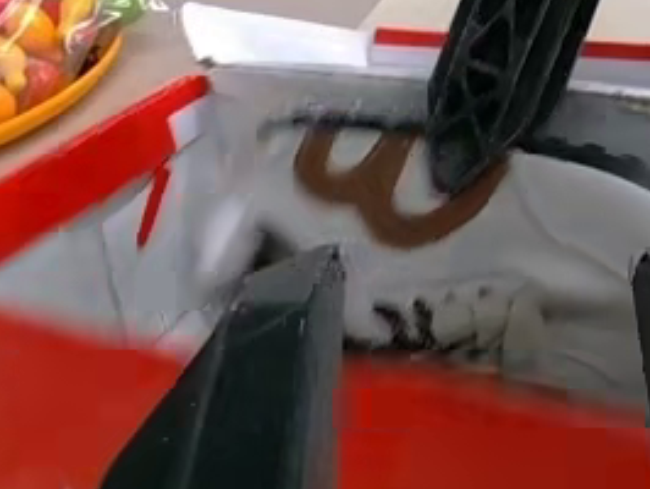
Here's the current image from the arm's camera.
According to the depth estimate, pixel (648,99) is 25 centimeters from the camera.
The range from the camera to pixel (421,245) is 26 centimeters.
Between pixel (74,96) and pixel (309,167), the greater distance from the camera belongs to pixel (74,96).
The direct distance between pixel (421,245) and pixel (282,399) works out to 19 centimeters.
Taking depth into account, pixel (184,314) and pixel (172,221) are 3 centimeters apart.
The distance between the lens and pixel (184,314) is 31 centimeters.
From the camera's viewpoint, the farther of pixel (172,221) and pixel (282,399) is pixel (172,221).
